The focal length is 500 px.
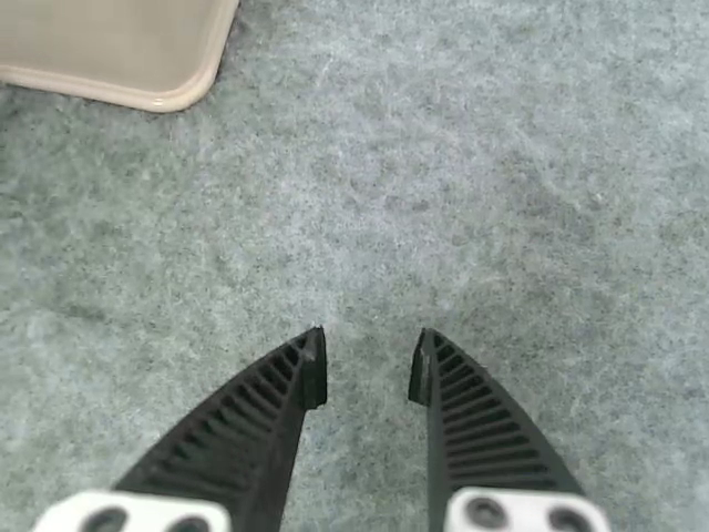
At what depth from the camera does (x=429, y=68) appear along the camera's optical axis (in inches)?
7.73

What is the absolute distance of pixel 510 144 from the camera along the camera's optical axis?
18.6 cm

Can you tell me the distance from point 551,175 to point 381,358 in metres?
0.091

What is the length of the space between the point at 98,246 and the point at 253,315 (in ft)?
0.190

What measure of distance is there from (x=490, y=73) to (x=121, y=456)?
184 millimetres

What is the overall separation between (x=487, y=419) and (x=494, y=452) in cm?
1.0

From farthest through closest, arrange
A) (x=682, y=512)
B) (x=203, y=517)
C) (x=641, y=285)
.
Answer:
(x=641, y=285)
(x=682, y=512)
(x=203, y=517)

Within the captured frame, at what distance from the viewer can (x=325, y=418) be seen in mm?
154

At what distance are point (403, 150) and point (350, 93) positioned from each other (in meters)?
0.031

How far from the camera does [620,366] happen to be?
162 mm

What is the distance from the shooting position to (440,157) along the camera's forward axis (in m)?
0.184

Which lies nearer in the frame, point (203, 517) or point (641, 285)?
point (203, 517)

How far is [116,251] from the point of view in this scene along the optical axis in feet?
0.556

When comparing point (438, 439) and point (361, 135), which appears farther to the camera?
point (361, 135)

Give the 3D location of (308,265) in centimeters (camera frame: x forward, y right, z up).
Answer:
(17.0, -1.4, -0.2)

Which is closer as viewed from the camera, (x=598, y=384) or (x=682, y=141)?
(x=598, y=384)

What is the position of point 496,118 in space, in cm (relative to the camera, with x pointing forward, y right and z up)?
(19.0, 5.5, 5.3)

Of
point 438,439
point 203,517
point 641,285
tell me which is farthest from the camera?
point 641,285

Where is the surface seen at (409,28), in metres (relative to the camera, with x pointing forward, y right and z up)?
(0.202, 0.024, 0.093)

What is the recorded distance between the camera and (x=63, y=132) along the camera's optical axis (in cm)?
18.2

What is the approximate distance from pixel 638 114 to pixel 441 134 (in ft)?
0.251

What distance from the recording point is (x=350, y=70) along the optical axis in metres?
0.195

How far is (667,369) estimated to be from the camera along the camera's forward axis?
0.533 ft
